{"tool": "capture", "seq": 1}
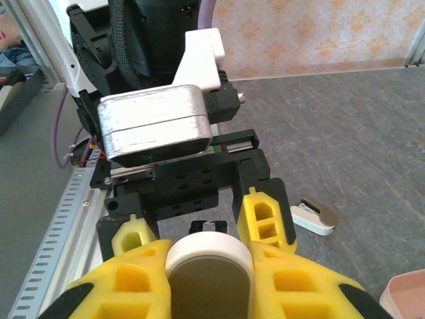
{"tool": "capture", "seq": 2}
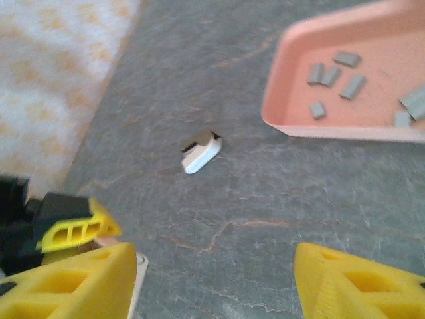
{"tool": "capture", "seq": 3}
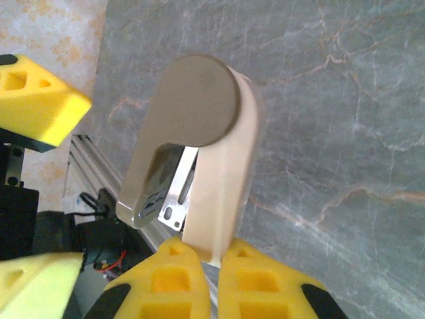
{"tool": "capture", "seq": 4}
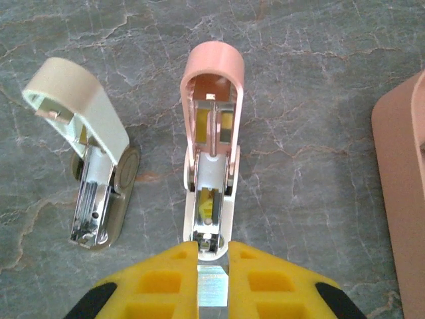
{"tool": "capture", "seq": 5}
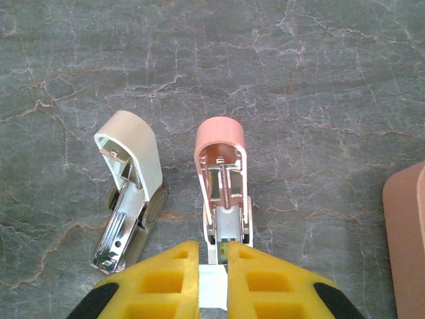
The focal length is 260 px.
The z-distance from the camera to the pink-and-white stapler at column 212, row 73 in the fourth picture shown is 84 millimeters.
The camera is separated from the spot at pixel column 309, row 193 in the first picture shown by 421 millimeters.
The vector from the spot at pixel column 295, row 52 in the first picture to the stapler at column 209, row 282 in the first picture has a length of 761 millimeters.
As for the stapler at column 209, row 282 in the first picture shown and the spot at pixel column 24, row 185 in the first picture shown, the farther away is the spot at pixel column 24, row 185 in the first picture shown.
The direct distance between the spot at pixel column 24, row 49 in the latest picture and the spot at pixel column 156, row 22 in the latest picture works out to 106 millimeters.
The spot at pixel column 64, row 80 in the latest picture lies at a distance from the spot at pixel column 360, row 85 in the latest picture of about 210 millimeters.
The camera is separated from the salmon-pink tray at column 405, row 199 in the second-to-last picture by 119 millimeters.
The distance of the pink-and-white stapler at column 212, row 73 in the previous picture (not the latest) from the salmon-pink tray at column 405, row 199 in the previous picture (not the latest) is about 106 millimeters.
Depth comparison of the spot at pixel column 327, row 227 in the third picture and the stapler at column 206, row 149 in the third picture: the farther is the spot at pixel column 327, row 227 in the third picture.
